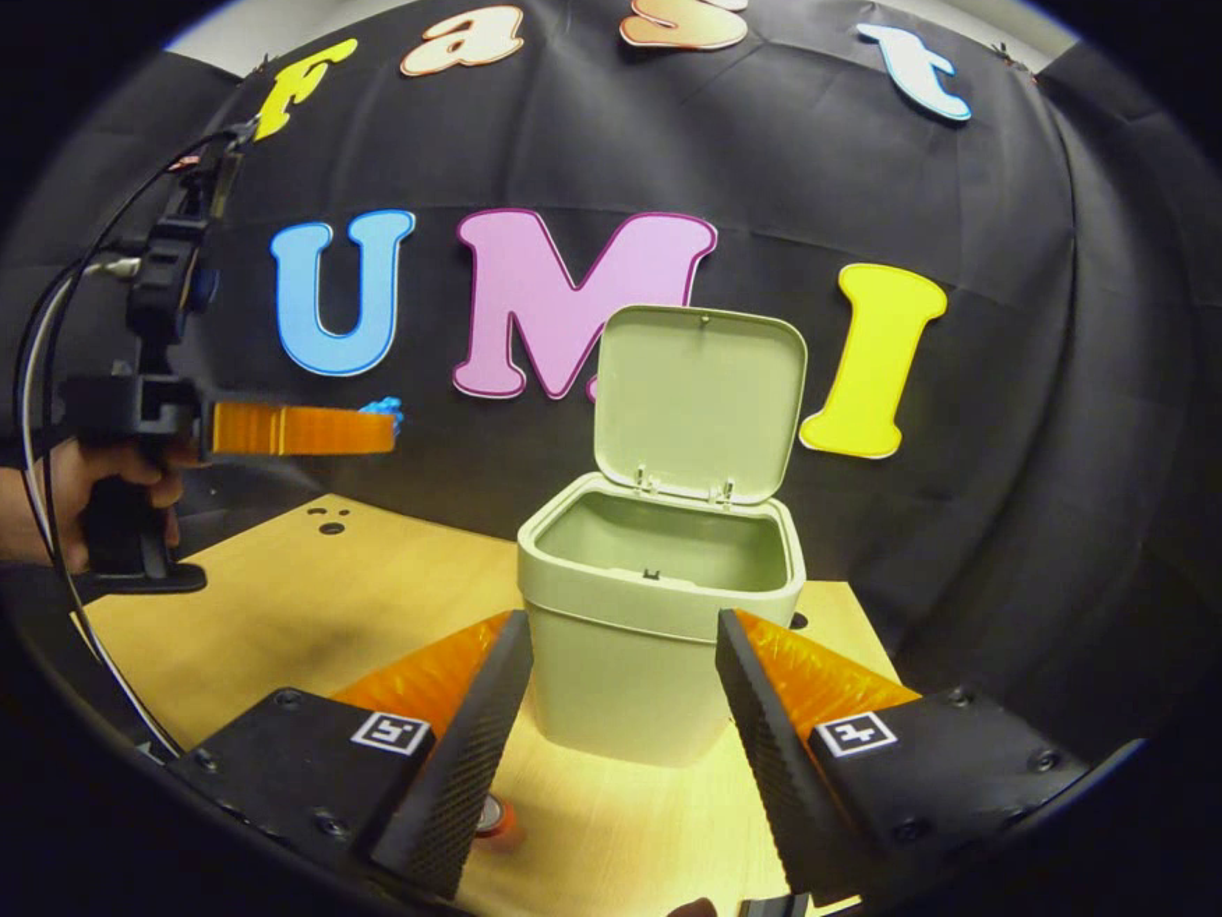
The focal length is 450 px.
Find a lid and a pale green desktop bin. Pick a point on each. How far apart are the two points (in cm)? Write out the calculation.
Lid: at (702, 367), depth ≈ 40.3 cm
Pale green desktop bin: at (659, 545), depth ≈ 47.7 cm
Difference in the image plane ≈ 21.2 cm
Depth difference = 47.7 − 40.3 = 7.4 cm
Distance = √(difference in the image plane² + depth difference²) = √(21.2² + 7.4²) = 22.5 cm
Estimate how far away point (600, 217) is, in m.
0.526
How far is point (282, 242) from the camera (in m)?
0.558
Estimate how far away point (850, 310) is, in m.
0.518
